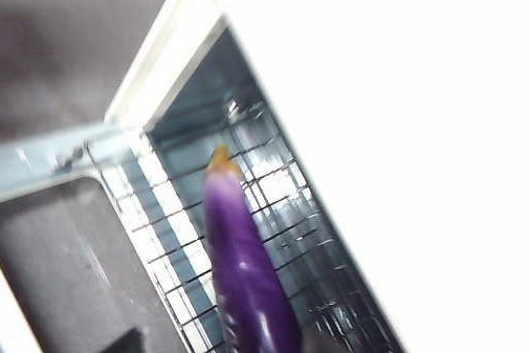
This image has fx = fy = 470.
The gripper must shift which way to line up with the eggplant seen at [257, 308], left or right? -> right
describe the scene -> A shiny purple object with a yellow-brown tip, likely a toy eggplant, is in the lower middle over a wire grid. The grid sits in a pale-rimmed bin or basin with bluish-grey, reflective insides. The right side is blown out to white, and there's a dark grey area on the left.
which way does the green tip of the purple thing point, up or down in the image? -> The tip points up, but it's yellow-brown rather than green.
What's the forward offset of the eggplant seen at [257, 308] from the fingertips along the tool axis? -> 4.8 inches
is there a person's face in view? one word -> No
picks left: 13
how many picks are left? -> There are 13 picks left.
